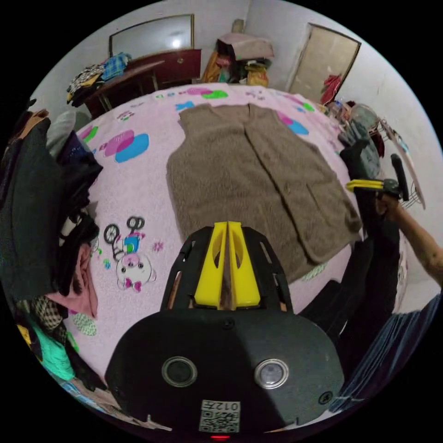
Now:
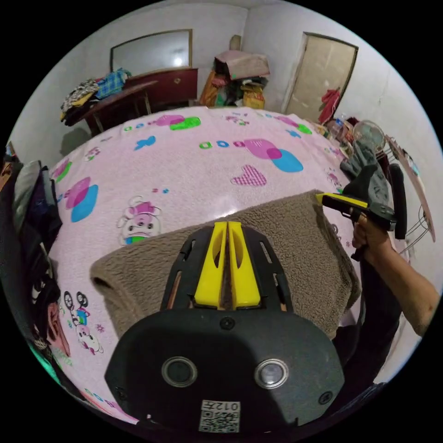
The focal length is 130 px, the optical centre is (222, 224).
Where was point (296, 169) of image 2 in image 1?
[304, 133]
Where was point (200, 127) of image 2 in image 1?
[227, 98]
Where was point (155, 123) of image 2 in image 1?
[186, 93]
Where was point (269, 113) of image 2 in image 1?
[278, 92]
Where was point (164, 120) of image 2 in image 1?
[193, 91]
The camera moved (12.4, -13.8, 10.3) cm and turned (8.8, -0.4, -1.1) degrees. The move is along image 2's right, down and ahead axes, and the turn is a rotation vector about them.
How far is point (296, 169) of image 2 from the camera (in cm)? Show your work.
Match in image 1: (304, 133)
Lens distortion: too large to triangulate
Depth: about 36.7 cm
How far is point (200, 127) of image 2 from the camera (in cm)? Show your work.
Match in image 1: (227, 98)
Lens distortion: too large to triangulate
Depth: about 40.7 cm
